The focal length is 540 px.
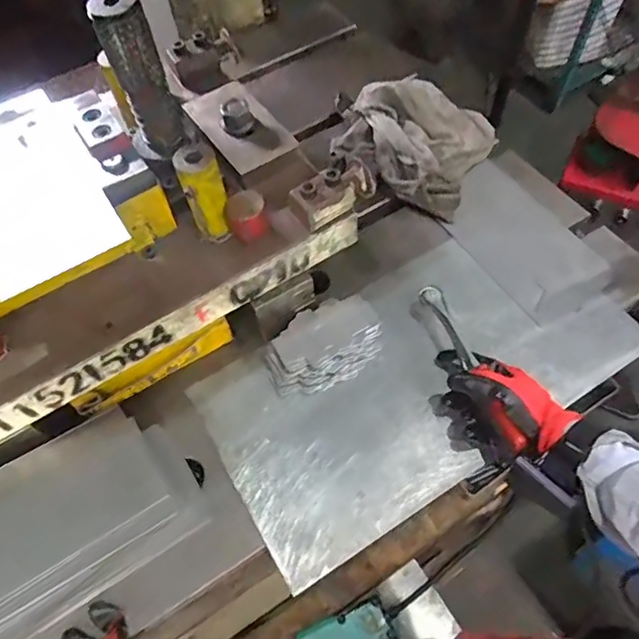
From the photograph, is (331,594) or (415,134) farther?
(331,594)

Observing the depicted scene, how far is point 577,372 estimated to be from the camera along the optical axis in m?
0.620

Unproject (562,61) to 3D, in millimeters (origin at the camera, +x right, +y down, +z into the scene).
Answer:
(1066, -1133, 2394)

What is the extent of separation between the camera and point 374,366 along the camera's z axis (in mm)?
647

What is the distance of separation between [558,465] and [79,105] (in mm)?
606

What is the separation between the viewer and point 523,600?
1332 mm

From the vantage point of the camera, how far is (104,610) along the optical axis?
51.5cm

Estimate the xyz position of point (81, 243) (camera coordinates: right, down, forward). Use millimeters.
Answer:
(-218, -70, 499)

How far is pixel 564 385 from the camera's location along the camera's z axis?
615 millimetres

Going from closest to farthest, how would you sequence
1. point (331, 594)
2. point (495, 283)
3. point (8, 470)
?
point (8, 470) → point (495, 283) → point (331, 594)

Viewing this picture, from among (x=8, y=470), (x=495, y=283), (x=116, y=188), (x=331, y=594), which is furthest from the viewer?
(x=331, y=594)

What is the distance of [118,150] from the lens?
561 millimetres

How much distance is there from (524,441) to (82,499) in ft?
1.512

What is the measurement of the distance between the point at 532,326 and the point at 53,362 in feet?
1.765

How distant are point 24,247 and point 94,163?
4.42 inches

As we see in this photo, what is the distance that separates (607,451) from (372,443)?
0.236 metres

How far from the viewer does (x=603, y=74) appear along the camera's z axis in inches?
97.02

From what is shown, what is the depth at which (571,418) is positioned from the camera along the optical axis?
1.712 feet

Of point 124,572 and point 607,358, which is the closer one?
point 124,572

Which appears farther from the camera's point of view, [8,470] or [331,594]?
[331,594]

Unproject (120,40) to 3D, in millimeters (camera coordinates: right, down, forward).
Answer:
(-180, -251, 494)

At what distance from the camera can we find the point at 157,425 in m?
0.620

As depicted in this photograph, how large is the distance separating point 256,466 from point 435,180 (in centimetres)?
45.4
